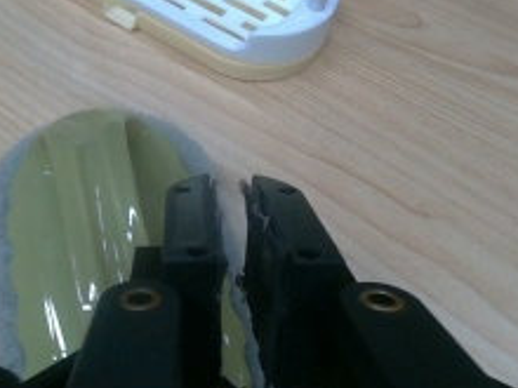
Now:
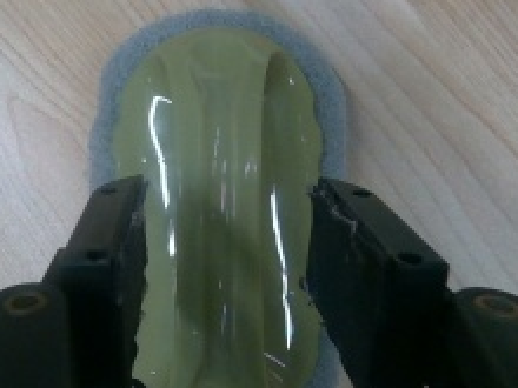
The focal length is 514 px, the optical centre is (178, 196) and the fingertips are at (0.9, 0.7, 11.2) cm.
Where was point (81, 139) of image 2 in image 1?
out of view
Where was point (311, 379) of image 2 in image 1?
out of view
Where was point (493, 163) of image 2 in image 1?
[352, 193]
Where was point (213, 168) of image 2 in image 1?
[99, 224]
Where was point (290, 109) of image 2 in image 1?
[159, 164]
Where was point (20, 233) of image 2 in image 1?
out of view
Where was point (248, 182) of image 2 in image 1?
[133, 227]
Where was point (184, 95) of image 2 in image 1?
[63, 162]
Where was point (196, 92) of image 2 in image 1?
[73, 159]
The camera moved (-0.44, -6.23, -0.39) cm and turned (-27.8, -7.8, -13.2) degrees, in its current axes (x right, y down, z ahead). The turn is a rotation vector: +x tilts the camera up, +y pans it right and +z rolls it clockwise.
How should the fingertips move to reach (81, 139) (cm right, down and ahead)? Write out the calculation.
Match in image 1: out of view, so can't triangulate
Depth by eye: about 18.2 cm
Right of the camera = (x - centre x) * depth / focal length = (81 - 178) * 18.2 / 514 = -3.4 cm
Down from the camera = (y - centre y) * depth / focal length = (139 - 196) * 18.2 / 514 = -2.0 cm
Offset = (right, down, depth) - fingertips = (-3.4, -2.0, 18.2) - (0.9, 0.7, 11.2) = (-4.3, -2.7, 7.0) cm
Between the fingers? no
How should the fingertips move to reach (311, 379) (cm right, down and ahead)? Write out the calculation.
Match in image 1: out of view, so can't triangulate
Depth by eye: about 15.1 cm
Right of the camera = (x - centre x) * depth / focal length = (311 - 178) * 15.1 / 514 = 3.9 cm
Down from the camera = (y - centre y) * depth / focal length = (379 - 196) * 15.1 / 514 = 5.4 cm
Offset = (right, down, depth) - fingertips = (3.9, 5.4, 15.1) - (0.9, 0.7, 11.2) = (3.0, 4.7, 3.9) cm
Between the fingers? no
